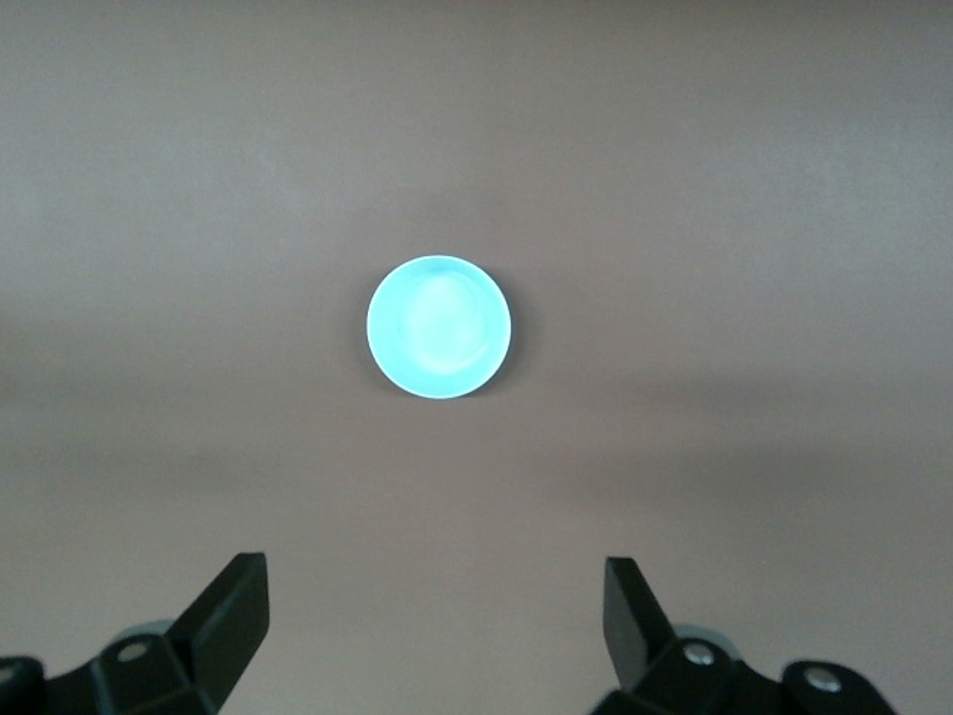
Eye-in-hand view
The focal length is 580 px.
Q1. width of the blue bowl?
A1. 12.3 centimetres, roughly.

